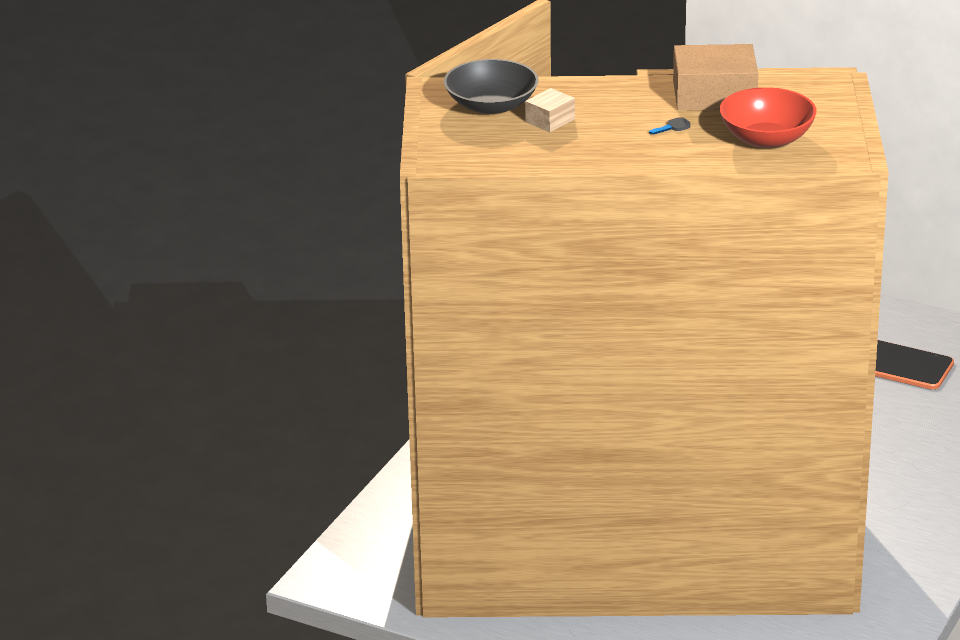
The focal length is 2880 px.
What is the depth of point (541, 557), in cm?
321.0
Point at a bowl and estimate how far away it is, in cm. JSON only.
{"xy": [767, 116], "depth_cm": 304.1}
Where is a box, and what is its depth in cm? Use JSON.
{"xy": [712, 74], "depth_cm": 304.9}
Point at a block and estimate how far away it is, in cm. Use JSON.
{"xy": [550, 110], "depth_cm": 302.4}
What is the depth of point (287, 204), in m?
5.74
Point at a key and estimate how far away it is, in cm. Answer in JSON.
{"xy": [673, 125], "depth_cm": 303.7}
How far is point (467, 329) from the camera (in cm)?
305.3
